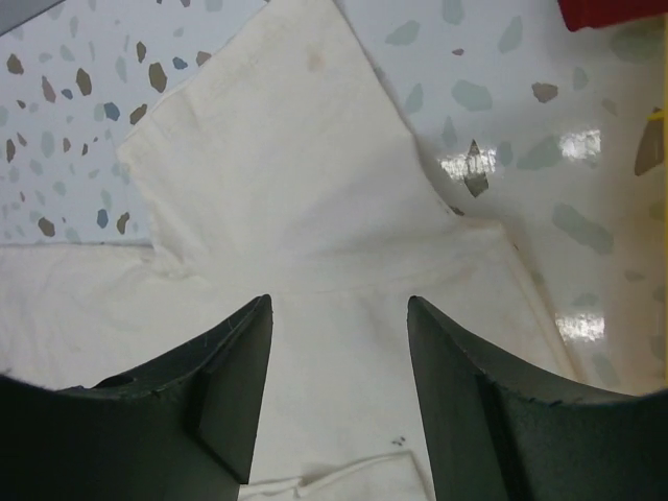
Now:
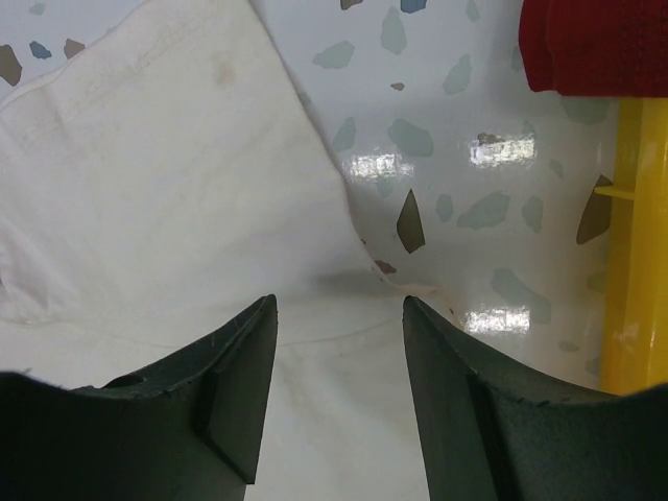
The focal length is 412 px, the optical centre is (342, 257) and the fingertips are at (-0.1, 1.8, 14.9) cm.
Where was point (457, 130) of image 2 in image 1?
[513, 84]
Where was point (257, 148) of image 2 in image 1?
[342, 119]
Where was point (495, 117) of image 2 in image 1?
[547, 67]
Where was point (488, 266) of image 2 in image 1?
[549, 203]
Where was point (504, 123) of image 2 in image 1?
[556, 72]
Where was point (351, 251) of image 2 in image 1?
[423, 197]
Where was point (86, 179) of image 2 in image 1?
[211, 157]
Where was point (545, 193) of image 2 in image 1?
[600, 131]
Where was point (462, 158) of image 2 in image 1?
[519, 107]
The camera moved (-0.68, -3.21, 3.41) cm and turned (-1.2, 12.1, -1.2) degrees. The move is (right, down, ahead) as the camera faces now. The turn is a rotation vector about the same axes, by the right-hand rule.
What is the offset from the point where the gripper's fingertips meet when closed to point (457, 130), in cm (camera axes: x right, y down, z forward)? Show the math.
Match in image 1: (513, 84)
Lens distortion: small
Corrected for the turn = (513, 84) rotated by (1.2, -12.1, 1.2) degrees = (422, 87)
Disparity in y = 87 − 130 = -43 px
Pixels from centre = 87 − 257 = -170 px
Depth = (focal length × move down − pixels from centre × move ahead) / disparity = (412 × (-3.21) − (-170) × 3.41) / (-43) = (-1322.52 − (-579.7)) / (-43) = -742.82 / (-43) = 17.3 cm
Right of the camera = (x − centre x) × depth / focal length = (457 − 342) × 17.3 / 412 = 4.8 cm
Down from the camera = (y − centre y) × depth / focal length = (130 − 257) × 17.3 / 412 = -5.3 cm
From the fingertips = (right, down, depth) − fingertips = (4.8, -5.3, 17.3) − (-0.1, 1.8, 14.9) = (4.9, -7.1, 2.4) cm
Between the fingers? no
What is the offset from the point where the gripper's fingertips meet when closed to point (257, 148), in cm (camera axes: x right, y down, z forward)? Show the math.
Match in image 1: (342, 119)
Lens distortion: small
Corrected for the turn = (342, 119) rotated by (1.2, -12.1, 1.2) degrees = (256, 105)
Disparity in y = 105 − 148 = -43 px
Pixels from centre = 105 − 257 = -152 px
Depth = (focal length × move down − pixels from centre × move ahead) / disparity = (412 × (-3.21) − (-152) × 3.41) / (-43) = (-1322.52 − (-518.32)) / (-43) = -804.2 / (-43) = 18.7 cm
Right of the camera = (x − centre x) × depth / focal length = (257 − 342) × 18.7 / 412 = -3.9 cm
Down from the camera = (y − centre y) × depth / focal length = (148 − 257) × 18.7 / 412 = -4.9 cm
From the fingertips = (right, down, depth) − fingertips = (-3.9, -4.9, 18.7) − (-0.1, 1.8, 14.9) = (-3.8, -6.7, 3.8) cm
Between the fingers? no
